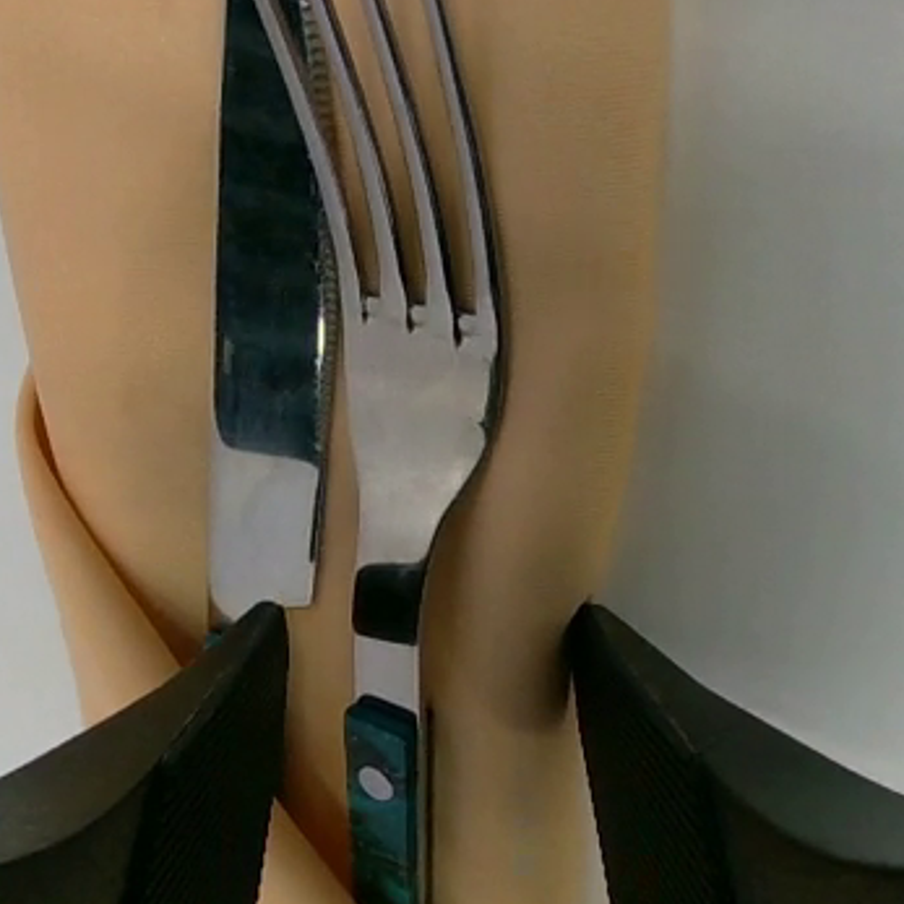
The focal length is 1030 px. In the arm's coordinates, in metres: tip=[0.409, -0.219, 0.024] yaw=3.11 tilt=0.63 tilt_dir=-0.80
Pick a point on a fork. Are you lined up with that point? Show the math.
Fork: at (418, 350)
Where the gripper would land, going straight down: (430, 631)
Error right in the image ≈ 0.000 m
Error up in the image ≈ 0.043 m
Image right, in the arm's axes = (cos(yaw), sin(yaw)) = (cos(3.11), sin(3.11)) = (-1.000, 0.032)
Image up, in the arm's axes = (-sin(yaw), cos(yaw)) = (-0.032, -1.000)
Move = error right × image right + error up × image up = 0.000 × (-1.000, 0.032) + 0.043 × (-0.032, -1.000) = (-0.001, -0.043) m
New position = tip + move = (0.409, -0.219) + (-0.001, -0.043) = (0.408, -0.262) m
Distance to move = √((-0.001)² + (-0.043)²) = 0.043 m
Lined up (within 0.02 m)? 0.043 ≥ 0.02, so no
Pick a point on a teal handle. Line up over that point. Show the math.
Teal handle: at (384, 733)
Where the gripper would land, going straight down: (430, 631)
Error right in the image ≈ -0.002 m
Error up in the image ≈ -0.012 m
Image right, in the arm's axes = (cos(yaw), sin(yaw)) = (cos(3.11), sin(3.11)) = (-1.000, 0.032)
Image up, in the arm's axes = (-sin(yaw), cos(yaw)) = (-0.032, -1.000)
Move = error right × image right + error up × image up = -0.002 × (-1.000, 0.032) + (-0.012) × (-0.032, -1.000) = (0.002, 0.012) m
New position = tip + move = (0.409, -0.219) + (0.002, 0.012) = (0.411, -0.207) m
Distance to move = √(0.002² + 0.012²) = 0.012 m
Lined up before moving (within 0.02 m)? 0.012 < 0.02, so yes
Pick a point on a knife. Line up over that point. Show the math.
Knife: at (274, 277)
Where the gripper would land, going straight down: (430, 631)
Error right in the image ≈ -0.021 m
Error up in the image ≈ 0.050 m
Image right, in the arm's axes = (cos(yaw), sin(yaw)) = (cos(3.11), sin(3.11)) = (-1.000, 0.032)
Image up, in the arm's axes = (-sin(yaw), cos(yaw)) = (-0.032, -1.000)
Move = error right × image right + error up × image up = -0.021 × (-1.000, 0.032) + 0.050 × (-0.032, -1.000) = (0.019, -0.051) m
New position = tip + move = (0.409, -0.219) + (0.019, -0.051) = (0.428, -0.270) m
Distance to move = √(0.019² + (-0.051)²) = 0.054 m
Lined up before moving (within 0.02 m)? 0.054 ≥ 0.02, so no
